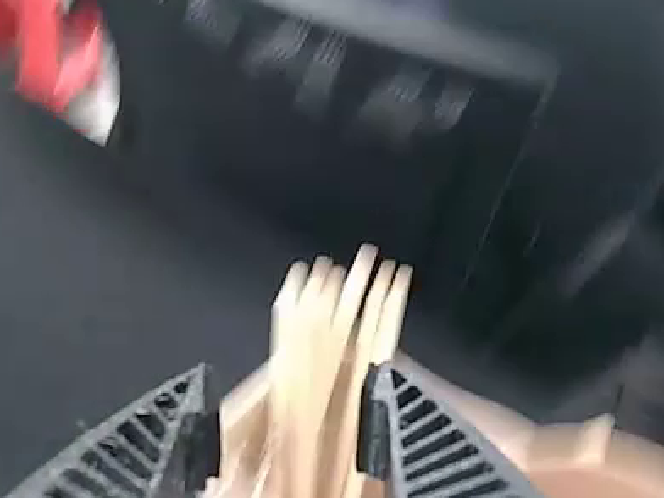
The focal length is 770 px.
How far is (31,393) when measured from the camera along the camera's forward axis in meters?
0.374

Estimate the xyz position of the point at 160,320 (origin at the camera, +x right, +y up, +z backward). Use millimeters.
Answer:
(-98, -41, -430)

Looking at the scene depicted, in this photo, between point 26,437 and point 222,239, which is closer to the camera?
point 26,437

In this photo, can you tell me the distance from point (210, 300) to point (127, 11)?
214 millimetres

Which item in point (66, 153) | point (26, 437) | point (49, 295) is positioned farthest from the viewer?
point (66, 153)

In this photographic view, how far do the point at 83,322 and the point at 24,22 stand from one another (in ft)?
3.663

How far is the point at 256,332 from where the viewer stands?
17.36 inches

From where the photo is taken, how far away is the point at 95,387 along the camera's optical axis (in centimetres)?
38.7

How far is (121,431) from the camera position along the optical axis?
0.109 m

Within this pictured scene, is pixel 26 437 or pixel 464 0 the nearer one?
pixel 26 437

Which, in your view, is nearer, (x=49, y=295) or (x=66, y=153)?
(x=49, y=295)

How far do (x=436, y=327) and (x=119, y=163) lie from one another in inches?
9.50

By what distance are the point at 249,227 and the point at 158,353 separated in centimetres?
12.4

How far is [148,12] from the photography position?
19.94 inches

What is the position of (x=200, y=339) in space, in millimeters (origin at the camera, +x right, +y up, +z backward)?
(-74, -51, -428)

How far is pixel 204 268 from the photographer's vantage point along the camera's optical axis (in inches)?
18.47

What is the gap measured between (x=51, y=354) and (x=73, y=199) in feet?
0.424

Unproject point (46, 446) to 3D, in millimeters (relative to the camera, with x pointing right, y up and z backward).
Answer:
(-135, -93, -356)

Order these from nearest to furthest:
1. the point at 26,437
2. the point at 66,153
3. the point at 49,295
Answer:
the point at 26,437 < the point at 49,295 < the point at 66,153

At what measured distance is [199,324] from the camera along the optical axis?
0.435 metres

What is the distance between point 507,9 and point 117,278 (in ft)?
0.933

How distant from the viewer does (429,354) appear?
459 mm

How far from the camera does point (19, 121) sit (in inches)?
21.02
